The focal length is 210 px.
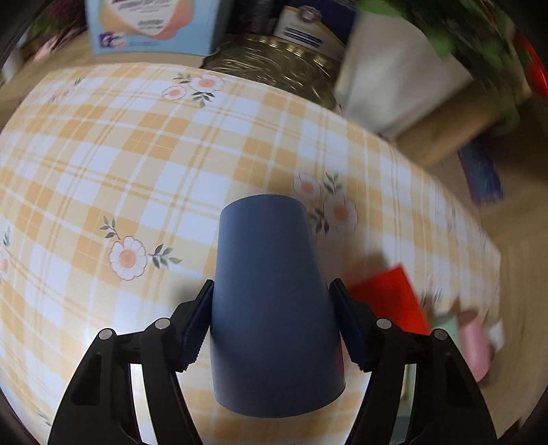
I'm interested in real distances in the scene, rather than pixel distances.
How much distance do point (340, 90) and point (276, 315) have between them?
1.007ft

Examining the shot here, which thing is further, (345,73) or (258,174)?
(345,73)

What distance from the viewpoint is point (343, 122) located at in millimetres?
231

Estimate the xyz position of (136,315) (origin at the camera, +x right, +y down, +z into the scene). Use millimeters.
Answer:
(-93, 60, 113)

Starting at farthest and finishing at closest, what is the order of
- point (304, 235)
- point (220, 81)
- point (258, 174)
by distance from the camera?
point (220, 81), point (258, 174), point (304, 235)

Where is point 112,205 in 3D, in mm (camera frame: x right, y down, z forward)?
(-123, -17, 127)

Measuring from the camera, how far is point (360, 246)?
182 millimetres

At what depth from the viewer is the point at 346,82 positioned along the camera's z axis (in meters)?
0.227

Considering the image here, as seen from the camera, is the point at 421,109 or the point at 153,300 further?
the point at 421,109

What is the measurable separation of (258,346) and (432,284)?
252mm

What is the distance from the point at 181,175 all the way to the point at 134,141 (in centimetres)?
6.2

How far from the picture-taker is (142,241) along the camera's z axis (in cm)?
12.9

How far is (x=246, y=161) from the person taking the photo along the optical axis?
0.565 ft

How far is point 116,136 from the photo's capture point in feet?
0.464

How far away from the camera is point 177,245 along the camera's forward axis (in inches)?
5.37

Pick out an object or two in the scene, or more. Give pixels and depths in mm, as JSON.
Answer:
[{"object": "gold tin", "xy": [284, 65], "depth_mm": 281}, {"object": "dark blue cup", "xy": [271, 308], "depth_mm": 79}, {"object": "checked tablecloth", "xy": [137, 164], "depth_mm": 142}]

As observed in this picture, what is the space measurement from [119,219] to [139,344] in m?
0.103

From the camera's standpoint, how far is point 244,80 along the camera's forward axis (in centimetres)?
20.5
